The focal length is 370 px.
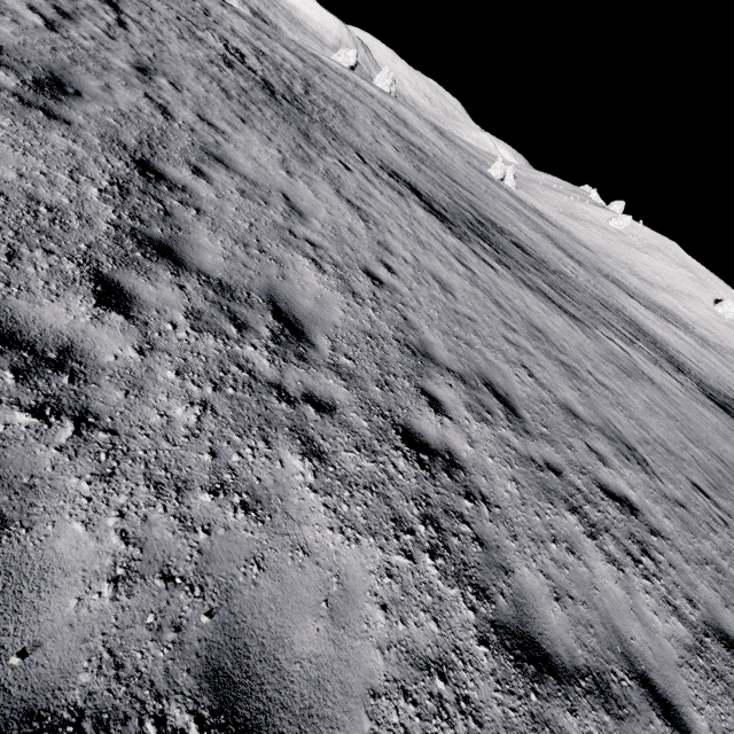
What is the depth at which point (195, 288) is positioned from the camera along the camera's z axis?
438 centimetres

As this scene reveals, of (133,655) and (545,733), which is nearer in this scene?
(133,655)

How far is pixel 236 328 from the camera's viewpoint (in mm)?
4277

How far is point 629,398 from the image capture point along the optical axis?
11.4m

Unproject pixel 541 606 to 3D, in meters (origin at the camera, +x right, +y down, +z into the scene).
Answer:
(1.79, 2.45, 3.77)

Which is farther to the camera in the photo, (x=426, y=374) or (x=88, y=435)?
(x=426, y=374)

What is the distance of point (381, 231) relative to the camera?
397 inches

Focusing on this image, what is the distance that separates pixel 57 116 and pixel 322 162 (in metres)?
7.94

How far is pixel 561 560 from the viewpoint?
4.42 meters

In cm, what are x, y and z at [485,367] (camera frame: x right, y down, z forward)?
(236, 1, 729)

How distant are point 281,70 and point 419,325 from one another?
77.6 feet

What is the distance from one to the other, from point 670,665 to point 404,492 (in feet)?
12.0

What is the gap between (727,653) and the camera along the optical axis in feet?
16.0

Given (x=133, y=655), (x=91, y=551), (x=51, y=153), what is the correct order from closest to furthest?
(x=133, y=655), (x=91, y=551), (x=51, y=153)

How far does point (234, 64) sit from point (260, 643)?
20284 mm

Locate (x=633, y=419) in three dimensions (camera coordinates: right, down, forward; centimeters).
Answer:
(734, 144, 1010)

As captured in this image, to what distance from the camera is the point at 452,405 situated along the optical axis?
5.61 meters

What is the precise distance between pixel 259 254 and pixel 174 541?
14.5 feet

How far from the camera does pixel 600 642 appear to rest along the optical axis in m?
3.83

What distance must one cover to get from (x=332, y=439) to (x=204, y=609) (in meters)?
1.84

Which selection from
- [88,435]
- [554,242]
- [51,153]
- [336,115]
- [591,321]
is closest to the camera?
[88,435]

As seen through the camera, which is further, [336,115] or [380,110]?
[380,110]

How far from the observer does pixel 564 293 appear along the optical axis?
1988 cm
